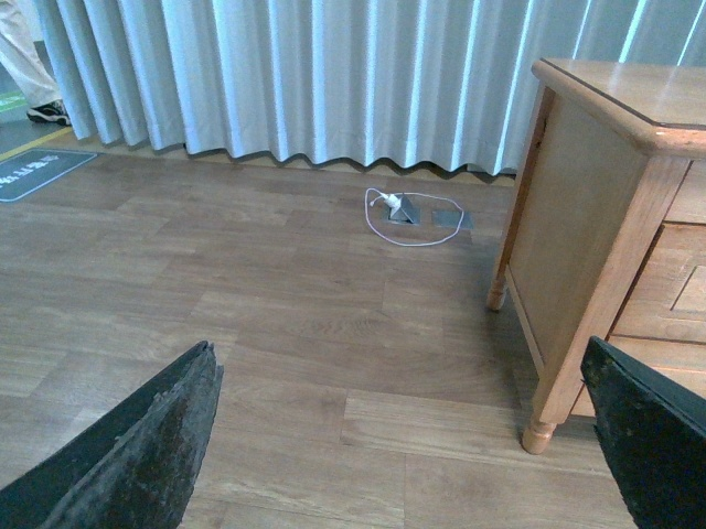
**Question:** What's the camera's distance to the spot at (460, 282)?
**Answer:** Approximately 1105 millimetres.

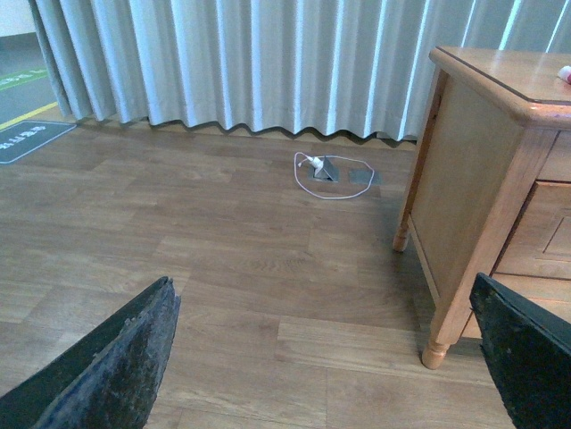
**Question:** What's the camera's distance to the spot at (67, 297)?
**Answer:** Approximately 824 millimetres.

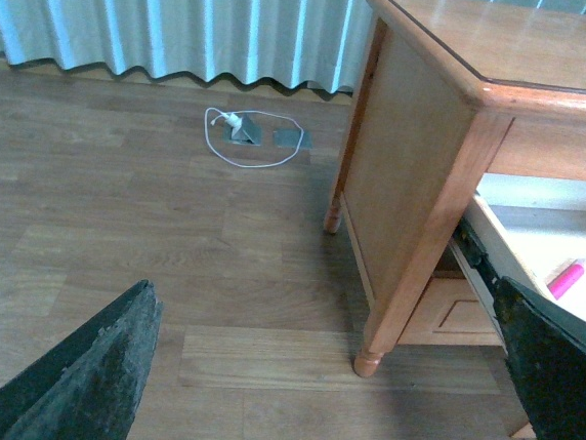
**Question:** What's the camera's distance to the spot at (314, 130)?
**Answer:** Approximately 1402 millimetres.

